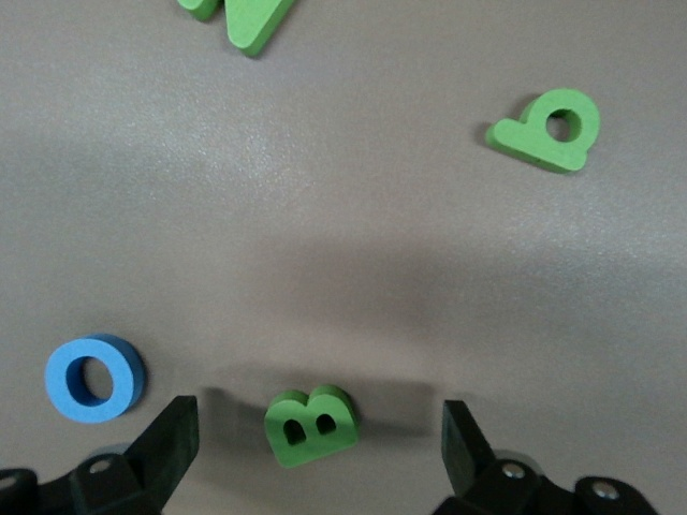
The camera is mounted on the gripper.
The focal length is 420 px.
**From the camera, how far is the spot at [393, 264]?
a: 0.292 metres
b: 0.148 metres**
b

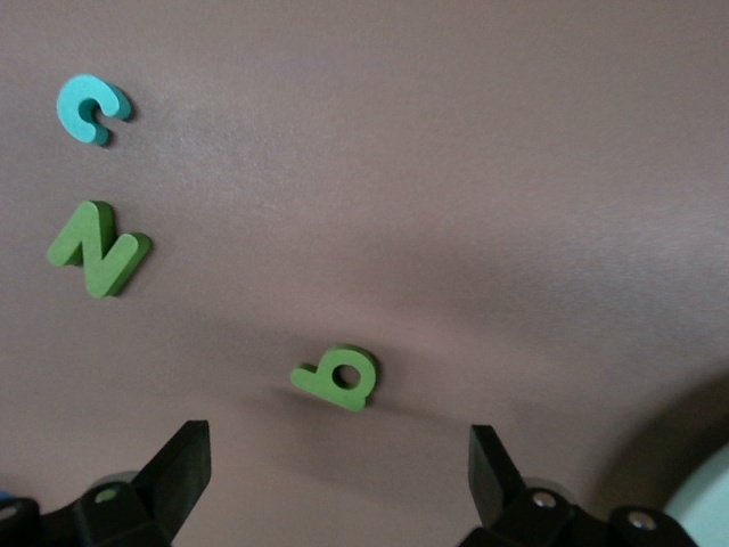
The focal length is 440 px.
**From the camera, how far is the spot at [205, 327]?
a: 0.187 metres
b: 0.108 metres
c: 0.036 metres
d: 0.062 metres**
a

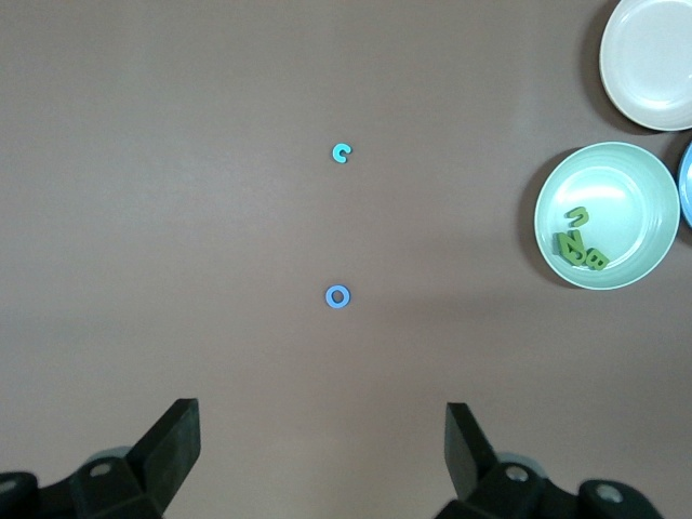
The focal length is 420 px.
**From the camera, how far is the spot at [613, 457]?
a: 0.631 metres
b: 1.170 metres
c: 2.171 metres
d: 0.340 metres**
a

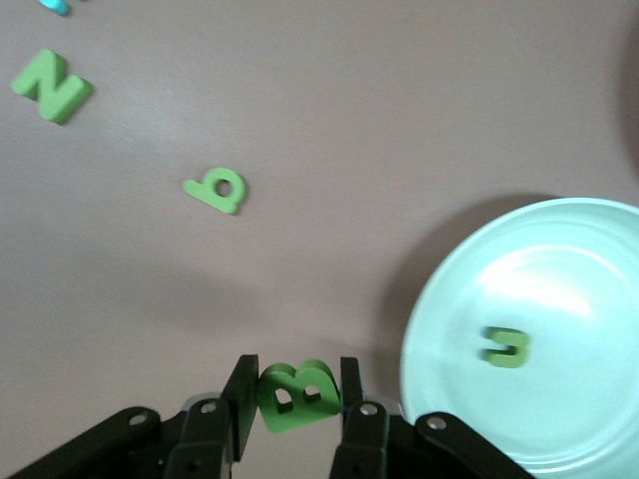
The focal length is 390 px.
**From the camera, how far is the spot at [88, 91]?
a: 0.349 metres
b: 0.224 metres**
b

